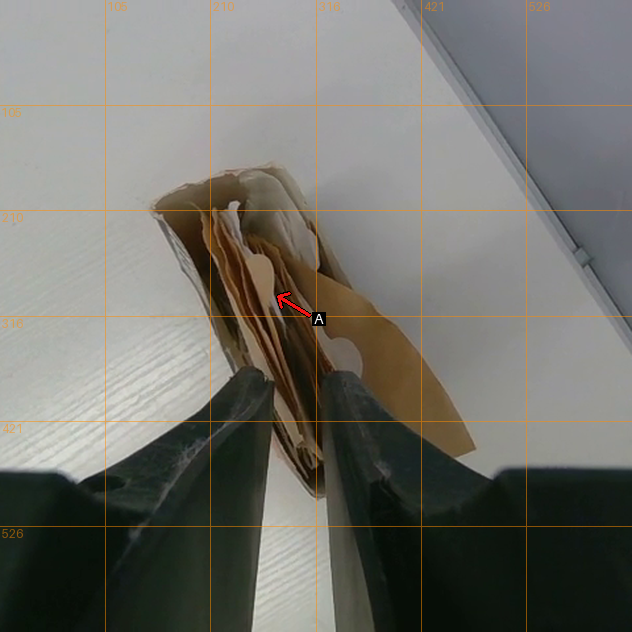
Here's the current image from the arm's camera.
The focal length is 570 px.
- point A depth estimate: 194 millimeters
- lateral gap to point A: 7 millimeters left
